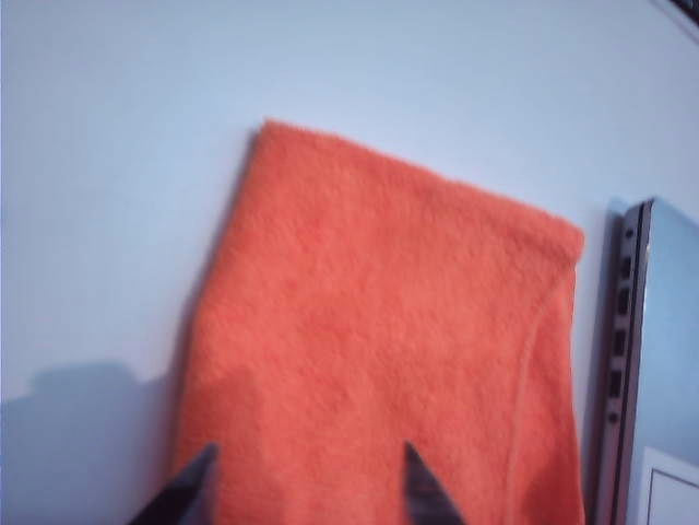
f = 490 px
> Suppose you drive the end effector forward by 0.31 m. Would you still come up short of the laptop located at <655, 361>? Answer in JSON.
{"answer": false}
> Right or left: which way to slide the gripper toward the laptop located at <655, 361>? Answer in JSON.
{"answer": "right"}
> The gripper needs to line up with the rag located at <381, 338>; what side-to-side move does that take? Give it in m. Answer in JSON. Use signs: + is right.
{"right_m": 0.017}
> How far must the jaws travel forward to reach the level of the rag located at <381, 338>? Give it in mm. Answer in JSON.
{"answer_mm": 80}
